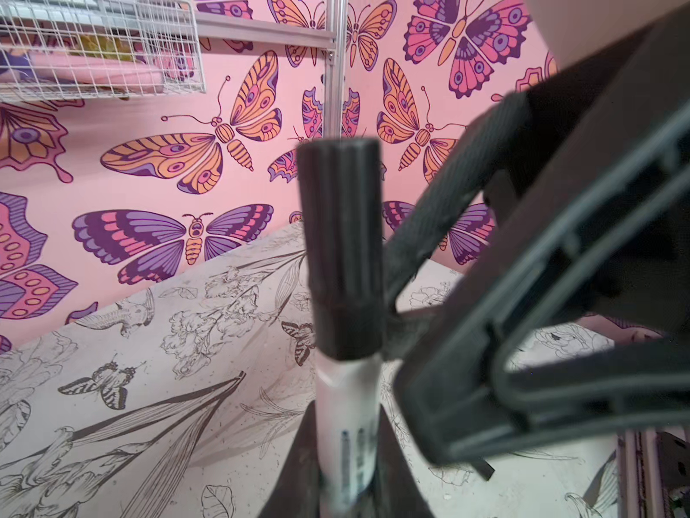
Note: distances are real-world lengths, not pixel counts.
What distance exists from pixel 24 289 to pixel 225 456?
37.9 centimetres

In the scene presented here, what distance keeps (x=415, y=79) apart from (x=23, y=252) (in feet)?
2.354

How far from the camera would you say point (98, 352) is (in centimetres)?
42.4

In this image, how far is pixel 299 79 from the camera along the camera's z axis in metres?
0.658

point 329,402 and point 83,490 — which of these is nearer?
point 329,402

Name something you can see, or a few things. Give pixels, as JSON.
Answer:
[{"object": "black pen cap", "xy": [340, 242]}]

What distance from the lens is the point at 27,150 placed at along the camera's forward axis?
37.5 centimetres

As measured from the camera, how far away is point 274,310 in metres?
0.518

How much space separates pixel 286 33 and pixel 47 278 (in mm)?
561

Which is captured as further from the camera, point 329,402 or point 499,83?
point 499,83

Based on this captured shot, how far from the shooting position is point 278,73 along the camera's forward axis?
2.017ft

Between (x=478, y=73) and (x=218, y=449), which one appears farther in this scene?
(x=478, y=73)

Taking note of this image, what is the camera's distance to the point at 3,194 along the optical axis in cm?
37.2

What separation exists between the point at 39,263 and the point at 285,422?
0.419m

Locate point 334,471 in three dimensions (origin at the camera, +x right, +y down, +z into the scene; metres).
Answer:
(-0.002, 0.043, 0.064)

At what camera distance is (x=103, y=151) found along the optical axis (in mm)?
436

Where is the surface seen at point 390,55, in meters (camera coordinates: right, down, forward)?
(0.097, -0.408, 0.617)

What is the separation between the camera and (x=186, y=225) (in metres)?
0.576
